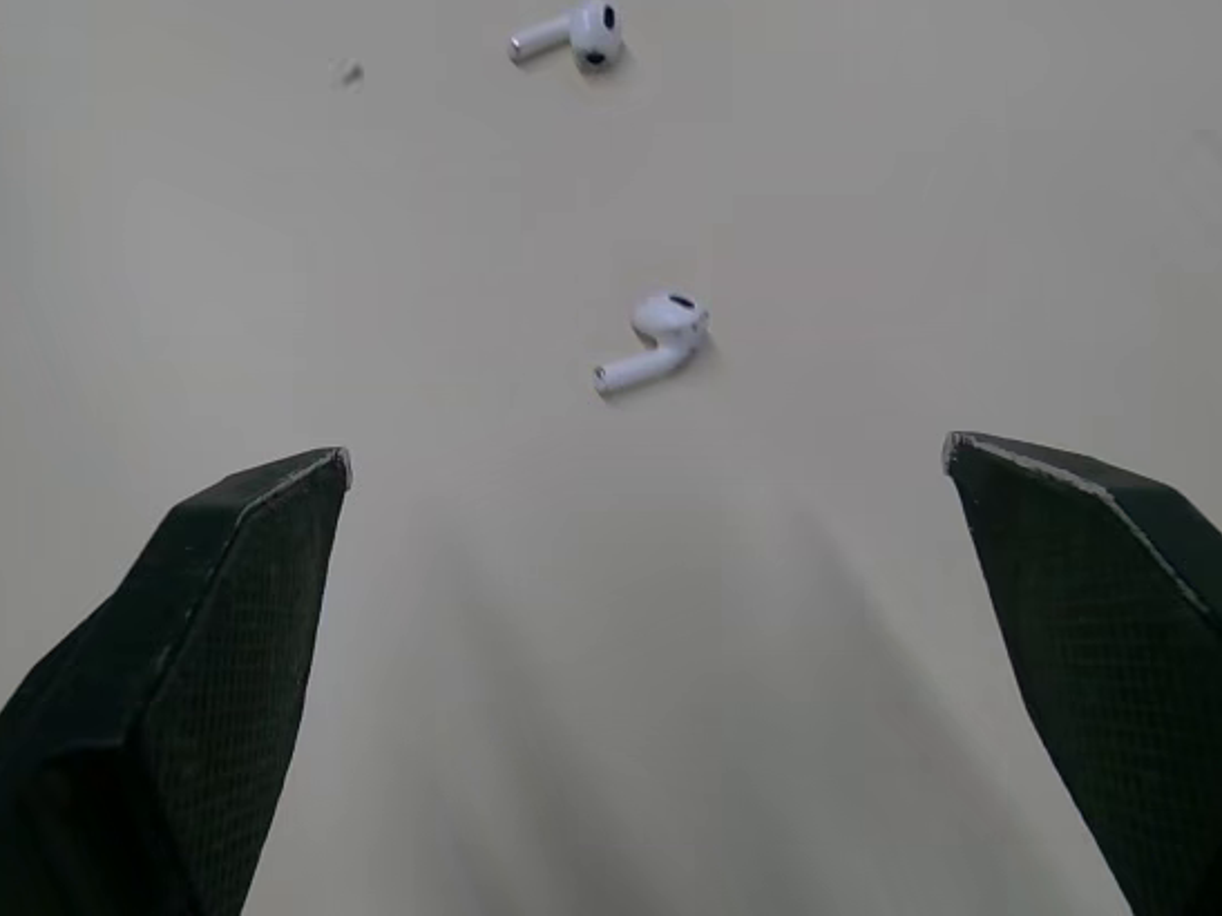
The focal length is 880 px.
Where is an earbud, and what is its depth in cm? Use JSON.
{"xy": [671, 322], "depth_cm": 18.5}
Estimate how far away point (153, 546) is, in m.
0.07
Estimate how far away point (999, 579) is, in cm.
9.3
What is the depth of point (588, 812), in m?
0.15
